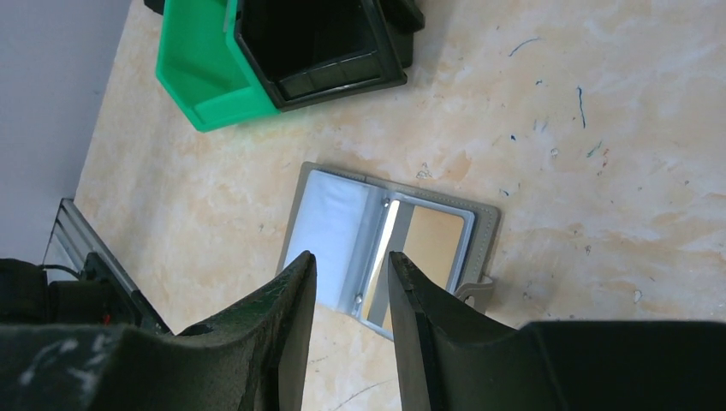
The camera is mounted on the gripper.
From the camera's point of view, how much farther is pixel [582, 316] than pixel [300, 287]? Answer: 3.4 inches
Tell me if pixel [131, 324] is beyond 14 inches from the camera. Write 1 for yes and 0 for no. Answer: 1
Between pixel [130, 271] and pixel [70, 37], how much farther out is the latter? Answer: 4.2 inches
